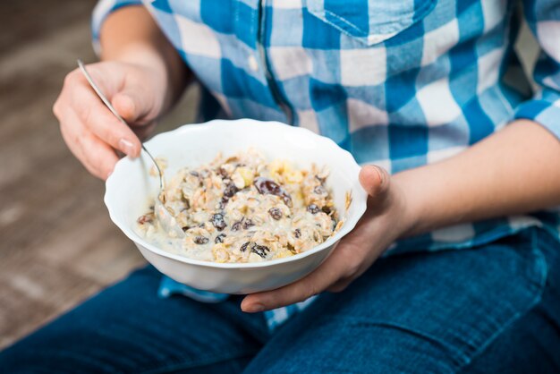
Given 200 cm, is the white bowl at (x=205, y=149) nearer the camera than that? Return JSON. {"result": true}
